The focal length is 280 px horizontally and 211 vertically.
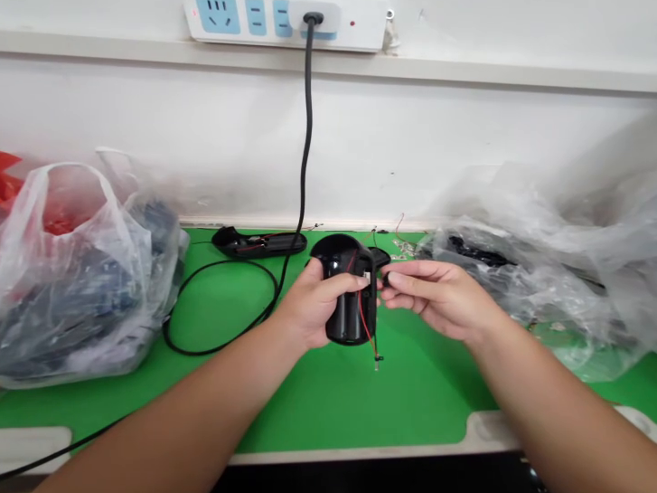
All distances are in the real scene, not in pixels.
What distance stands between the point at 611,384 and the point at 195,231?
2.077ft

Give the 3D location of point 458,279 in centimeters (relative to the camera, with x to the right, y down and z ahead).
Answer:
(13.2, 4.3, 28.7)

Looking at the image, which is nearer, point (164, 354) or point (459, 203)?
point (164, 354)

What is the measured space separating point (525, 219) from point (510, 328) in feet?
0.662

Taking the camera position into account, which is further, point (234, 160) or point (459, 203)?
point (459, 203)

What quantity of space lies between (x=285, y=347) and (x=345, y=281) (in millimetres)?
95

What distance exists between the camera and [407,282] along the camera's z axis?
0.289 meters

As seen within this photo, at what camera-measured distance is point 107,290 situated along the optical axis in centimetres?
31.0

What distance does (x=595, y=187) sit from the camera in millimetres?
432

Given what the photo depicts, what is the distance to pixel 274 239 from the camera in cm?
47.1

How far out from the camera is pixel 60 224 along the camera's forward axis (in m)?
0.357

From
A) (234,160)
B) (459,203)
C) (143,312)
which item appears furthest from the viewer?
(459,203)

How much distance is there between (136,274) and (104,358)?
0.339ft

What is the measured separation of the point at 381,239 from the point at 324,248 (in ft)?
0.686

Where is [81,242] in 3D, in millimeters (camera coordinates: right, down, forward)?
(-252, -8, 314)

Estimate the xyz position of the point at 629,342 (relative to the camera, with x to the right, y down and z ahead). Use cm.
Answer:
(35.2, 14.8, 32.9)

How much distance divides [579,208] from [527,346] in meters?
0.392

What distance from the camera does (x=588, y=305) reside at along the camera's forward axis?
314 mm

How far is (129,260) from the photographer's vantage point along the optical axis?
332mm

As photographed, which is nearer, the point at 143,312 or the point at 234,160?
the point at 143,312

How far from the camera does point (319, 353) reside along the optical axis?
361mm

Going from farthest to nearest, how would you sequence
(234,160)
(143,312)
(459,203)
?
(459,203) → (234,160) → (143,312)

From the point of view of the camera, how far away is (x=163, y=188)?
1.556ft
